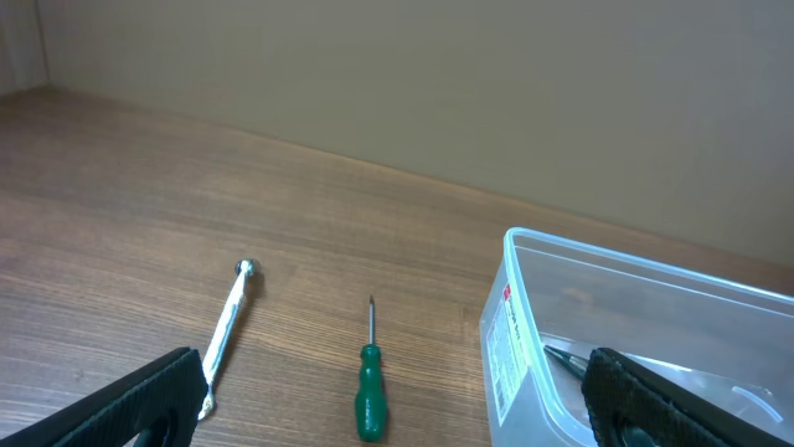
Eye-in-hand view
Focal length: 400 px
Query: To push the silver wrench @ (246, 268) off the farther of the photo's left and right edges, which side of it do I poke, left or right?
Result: left
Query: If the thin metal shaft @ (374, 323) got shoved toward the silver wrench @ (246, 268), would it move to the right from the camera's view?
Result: no
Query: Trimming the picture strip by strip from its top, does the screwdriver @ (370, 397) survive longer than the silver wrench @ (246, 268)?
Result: yes
